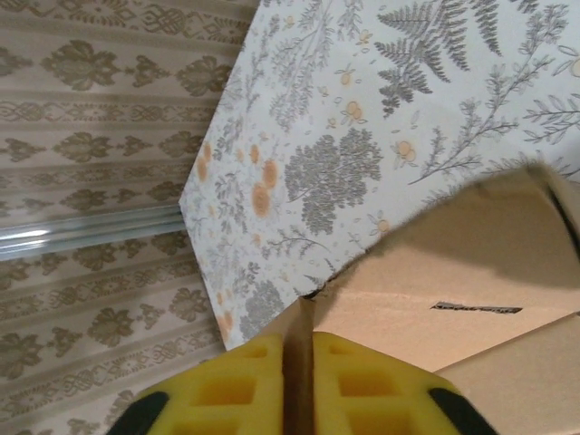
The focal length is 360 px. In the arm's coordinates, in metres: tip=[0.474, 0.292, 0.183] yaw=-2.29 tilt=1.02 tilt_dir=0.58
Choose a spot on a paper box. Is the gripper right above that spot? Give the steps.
Paper box: pixel (466, 294)
Spot straight below the gripper: (547, 253)
Gap right in the picture ≈ -0.021 m
Gap up in the picture ≈ -0.021 m
Picture right, in the arm's axes = (cos(yaw), sin(yaw)) = (cos(-2.29), sin(-2.29)) = (-0.659, -0.752)
Picture up, in the arm's axes = (-sin(yaw), cos(yaw)) = (0.752, -0.659)
Move = gap right × picture right + gap up × picture up = -0.021 × (-0.659, -0.752) + (-0.021) × (0.752, -0.659) = (-0.002, 0.030) m
Goal = tip + move = (0.474, 0.292) + (-0.002, 0.030) = (0.472, 0.322) m
Length of the move = √((-0.002)² + 0.030²) = 0.030 m
Lined up (within 0.02 m)? 0.030 ≥ 0.02, so no
